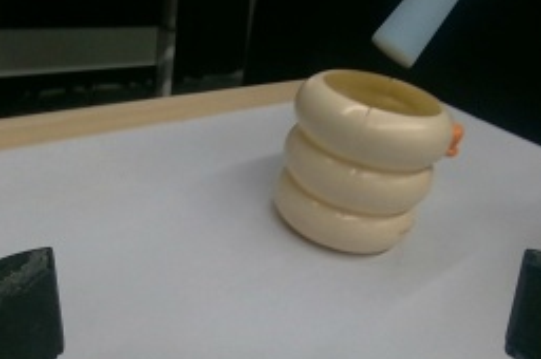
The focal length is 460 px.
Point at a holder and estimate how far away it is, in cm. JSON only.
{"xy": [366, 161], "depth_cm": 27.1}
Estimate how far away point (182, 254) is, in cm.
28.7
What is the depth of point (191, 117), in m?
0.51
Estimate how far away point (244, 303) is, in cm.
26.4
